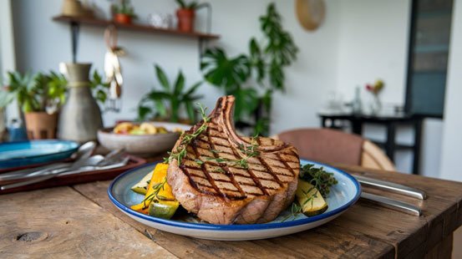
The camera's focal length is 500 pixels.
Question: How far off is the blue ceramic dish at (x=236, y=231) from whoever took this picture? No need to be exact.
Answer: 52 cm

Question: How far does the blue ceramic dish at (x=236, y=231) extend at its longest? No need to be exact.
Answer: 26 cm

Question: How long would the ceramic bowl be if I held it up to a ruler? No need to be exact.
Answer: 17 cm

